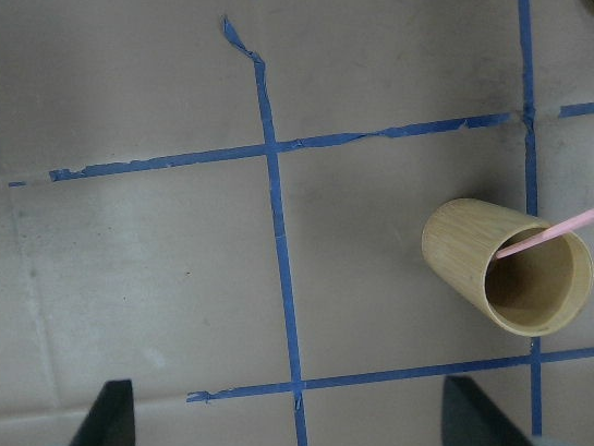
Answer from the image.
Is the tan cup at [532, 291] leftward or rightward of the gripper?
right
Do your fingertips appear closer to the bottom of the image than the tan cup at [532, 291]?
yes
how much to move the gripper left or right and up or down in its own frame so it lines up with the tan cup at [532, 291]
right by 21.6 cm / down by 3.2 cm
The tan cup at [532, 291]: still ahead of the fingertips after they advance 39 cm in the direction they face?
no
